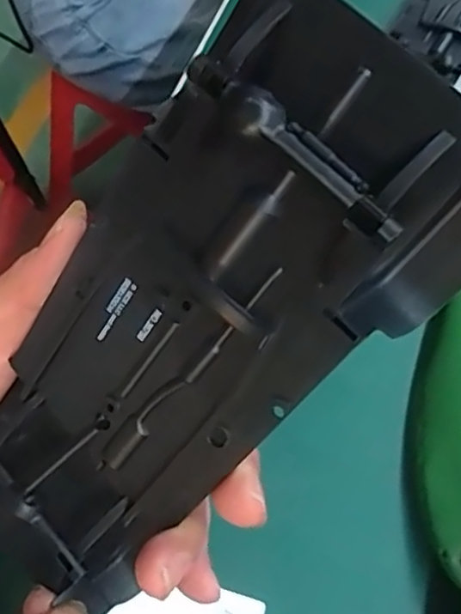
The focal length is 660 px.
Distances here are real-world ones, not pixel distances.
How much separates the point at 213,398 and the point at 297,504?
16.1 cm

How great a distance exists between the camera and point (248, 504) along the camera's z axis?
0.156 m

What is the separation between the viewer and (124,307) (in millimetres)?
165

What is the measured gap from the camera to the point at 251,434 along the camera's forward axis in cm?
15.5

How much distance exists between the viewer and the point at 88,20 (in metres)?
0.742

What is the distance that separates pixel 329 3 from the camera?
12.6cm

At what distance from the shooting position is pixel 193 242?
0.484 ft

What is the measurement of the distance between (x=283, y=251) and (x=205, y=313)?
2.4 cm

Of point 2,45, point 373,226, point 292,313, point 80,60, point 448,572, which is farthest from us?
point 2,45

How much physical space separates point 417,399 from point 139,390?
19.8cm

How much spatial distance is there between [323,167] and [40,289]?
0.299ft

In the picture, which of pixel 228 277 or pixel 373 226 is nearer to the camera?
pixel 373 226

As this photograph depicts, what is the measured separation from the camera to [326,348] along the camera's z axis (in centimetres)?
14.0

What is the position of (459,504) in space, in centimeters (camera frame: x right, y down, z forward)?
(9.8, 8.5, 28.8)

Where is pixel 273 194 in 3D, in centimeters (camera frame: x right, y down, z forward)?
(0.9, -2.3, 13.6)

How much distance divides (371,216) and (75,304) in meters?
0.086

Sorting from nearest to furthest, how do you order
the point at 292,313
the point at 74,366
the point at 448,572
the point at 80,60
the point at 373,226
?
the point at 373,226 → the point at 292,313 → the point at 74,366 → the point at 448,572 → the point at 80,60

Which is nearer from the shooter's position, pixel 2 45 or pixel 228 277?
pixel 228 277

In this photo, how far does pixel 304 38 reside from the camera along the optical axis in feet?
0.454

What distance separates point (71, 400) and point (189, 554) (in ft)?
0.175

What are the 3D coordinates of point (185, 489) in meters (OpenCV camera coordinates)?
(-0.012, 0.047, 0.167)

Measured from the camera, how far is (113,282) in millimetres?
165

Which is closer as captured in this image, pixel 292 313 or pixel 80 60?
pixel 292 313
